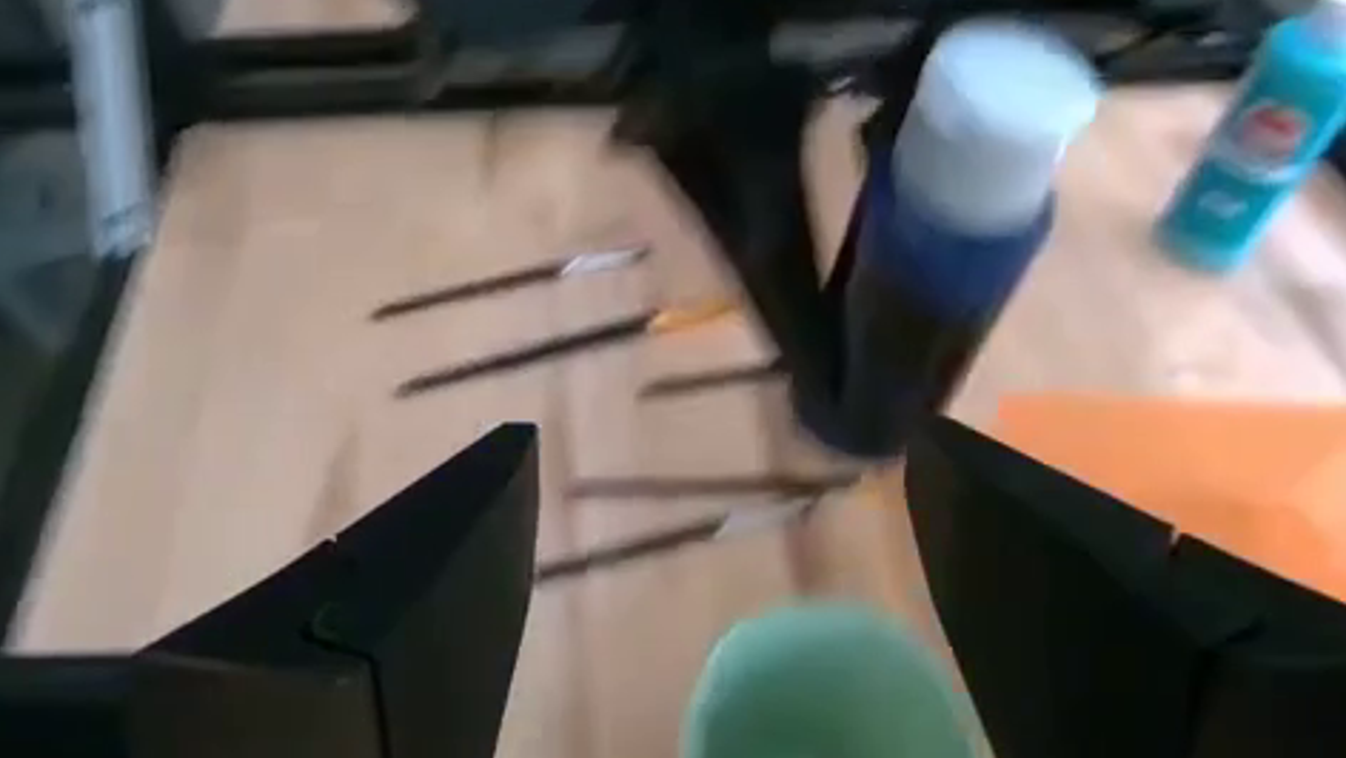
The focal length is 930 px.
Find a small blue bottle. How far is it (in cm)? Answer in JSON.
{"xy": [1327, 55], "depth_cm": 43.1}
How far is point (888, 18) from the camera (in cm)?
19.8
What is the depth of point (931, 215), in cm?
16.3
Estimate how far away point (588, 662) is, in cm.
36.9
